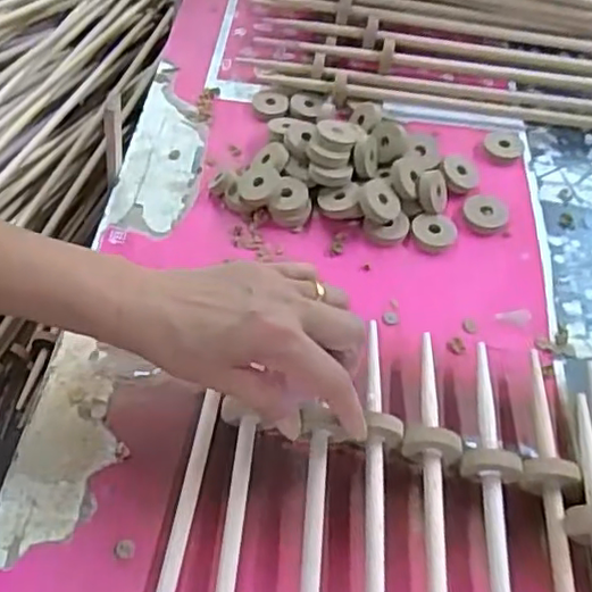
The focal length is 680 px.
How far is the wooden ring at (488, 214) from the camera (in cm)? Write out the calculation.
Opposite edges: (462, 214), (509, 214)
Physical size: about 3.8 cm
Size in the image = 509 - 462 = 47 px
Distance from the camera = focal length * physical size / size in the image = 680 * 3.8 / 47 = 55.0 cm
